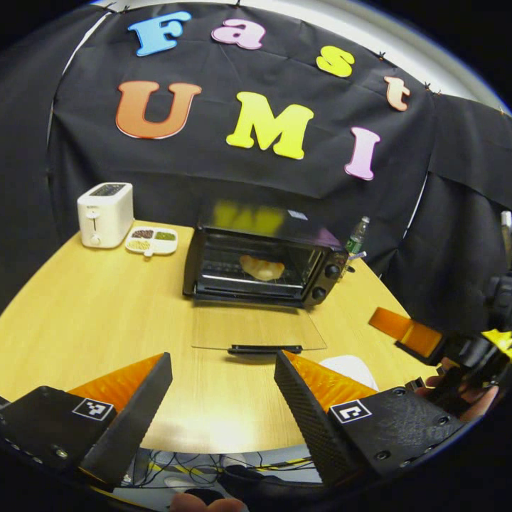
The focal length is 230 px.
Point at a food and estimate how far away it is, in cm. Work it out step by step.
Position in the image: (262, 267)
Opposite edges: (240, 264), (282, 274)
Apparent size = sqrt((282 - 240)**2 + (274 - 264)**2) = 43 px
True size ~ 9.4 cm
Distance from the camera = focal length * true size / apparent size = 230 * 9.4 / 43 = 50.3 cm
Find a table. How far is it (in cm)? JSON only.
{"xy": [97, 320], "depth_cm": 35.5}
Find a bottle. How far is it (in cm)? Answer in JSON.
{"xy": [356, 235], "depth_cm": 71.7}
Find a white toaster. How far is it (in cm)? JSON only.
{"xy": [105, 213], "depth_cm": 48.7}
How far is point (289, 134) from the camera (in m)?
0.77
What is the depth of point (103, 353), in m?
0.30
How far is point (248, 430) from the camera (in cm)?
24.0
